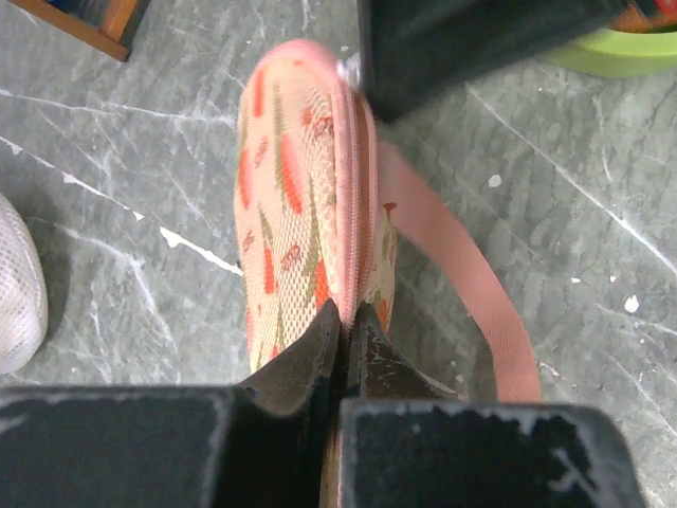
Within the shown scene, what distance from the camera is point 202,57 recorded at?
0.339 metres

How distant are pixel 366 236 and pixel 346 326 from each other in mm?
28

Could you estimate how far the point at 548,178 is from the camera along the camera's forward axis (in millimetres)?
238

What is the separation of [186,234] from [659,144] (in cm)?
29.6

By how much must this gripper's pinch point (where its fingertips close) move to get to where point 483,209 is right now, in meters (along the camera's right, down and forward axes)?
(0.077, -0.044, 0.102)

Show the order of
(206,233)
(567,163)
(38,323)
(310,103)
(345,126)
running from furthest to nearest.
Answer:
(38,323) → (206,233) → (567,163) → (310,103) → (345,126)

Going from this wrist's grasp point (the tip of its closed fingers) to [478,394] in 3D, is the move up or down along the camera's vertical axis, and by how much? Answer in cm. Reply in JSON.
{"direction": "down", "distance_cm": 5.9}

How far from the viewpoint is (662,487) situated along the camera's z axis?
0.207m

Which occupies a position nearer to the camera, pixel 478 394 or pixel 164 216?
pixel 478 394

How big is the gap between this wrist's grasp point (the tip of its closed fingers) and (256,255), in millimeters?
80

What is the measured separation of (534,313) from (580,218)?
0.182 ft

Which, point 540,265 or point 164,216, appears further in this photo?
point 164,216

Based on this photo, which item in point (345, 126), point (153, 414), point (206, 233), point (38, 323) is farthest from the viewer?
point (38, 323)

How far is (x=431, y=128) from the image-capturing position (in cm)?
26.6

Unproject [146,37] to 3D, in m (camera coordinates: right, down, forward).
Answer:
(-0.148, -0.167, 0.363)

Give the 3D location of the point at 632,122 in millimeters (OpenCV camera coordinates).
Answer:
(151, -68, 223)

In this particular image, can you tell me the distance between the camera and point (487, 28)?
109 millimetres

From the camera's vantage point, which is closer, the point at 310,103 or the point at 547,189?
the point at 310,103

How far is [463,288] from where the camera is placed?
0.252m

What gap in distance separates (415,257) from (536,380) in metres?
0.094

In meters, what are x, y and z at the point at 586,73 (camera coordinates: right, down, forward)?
(0.132, -0.096, 0.233)

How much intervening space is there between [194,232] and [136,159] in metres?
0.081

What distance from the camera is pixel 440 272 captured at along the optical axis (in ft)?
0.848

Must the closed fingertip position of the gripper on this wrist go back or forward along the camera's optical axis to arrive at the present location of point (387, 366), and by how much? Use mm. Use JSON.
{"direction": "back", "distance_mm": 60}

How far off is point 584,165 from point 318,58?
0.156 metres

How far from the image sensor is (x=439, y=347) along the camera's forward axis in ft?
0.839

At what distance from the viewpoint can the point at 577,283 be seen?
0.229m
